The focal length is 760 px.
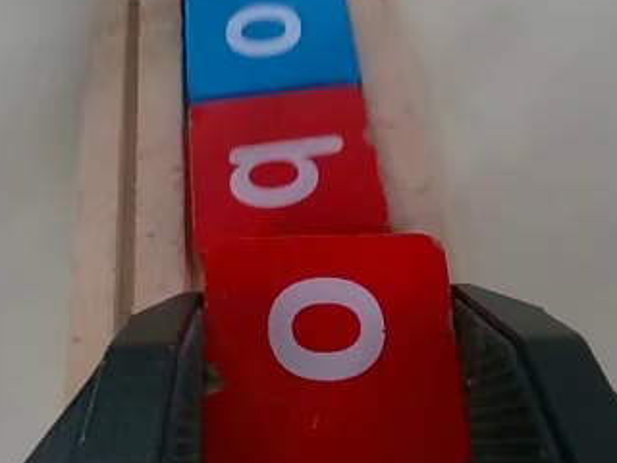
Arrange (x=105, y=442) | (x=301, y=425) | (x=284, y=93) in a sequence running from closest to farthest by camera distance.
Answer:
1. (x=105, y=442)
2. (x=301, y=425)
3. (x=284, y=93)

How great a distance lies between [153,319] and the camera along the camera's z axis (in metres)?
0.09

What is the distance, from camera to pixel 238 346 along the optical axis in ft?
0.31

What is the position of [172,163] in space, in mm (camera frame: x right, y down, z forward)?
(-24, -12, 135)

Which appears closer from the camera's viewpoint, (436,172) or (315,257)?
(315,257)

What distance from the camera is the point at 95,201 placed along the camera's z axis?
0.13 meters

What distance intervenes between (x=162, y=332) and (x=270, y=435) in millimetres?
19

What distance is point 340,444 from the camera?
3.49 inches

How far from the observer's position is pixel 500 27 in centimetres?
16.4

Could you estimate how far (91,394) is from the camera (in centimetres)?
6.9

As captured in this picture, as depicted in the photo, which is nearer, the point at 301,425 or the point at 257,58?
the point at 301,425

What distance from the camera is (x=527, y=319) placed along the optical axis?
0.09m

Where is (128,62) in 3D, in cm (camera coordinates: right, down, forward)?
(-3.6, -3.3, 15.0)

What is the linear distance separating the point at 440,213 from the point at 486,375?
2.08 inches

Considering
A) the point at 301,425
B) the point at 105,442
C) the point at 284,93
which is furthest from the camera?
the point at 284,93

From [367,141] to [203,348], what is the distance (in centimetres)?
4.8

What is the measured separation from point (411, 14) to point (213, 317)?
0.325ft

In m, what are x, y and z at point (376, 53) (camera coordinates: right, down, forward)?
(0.013, -0.035, 0.151)

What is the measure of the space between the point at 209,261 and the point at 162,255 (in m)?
0.03

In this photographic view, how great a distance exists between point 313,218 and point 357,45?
49 mm

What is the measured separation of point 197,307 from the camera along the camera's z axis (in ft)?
0.32

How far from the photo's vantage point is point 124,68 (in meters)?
0.15
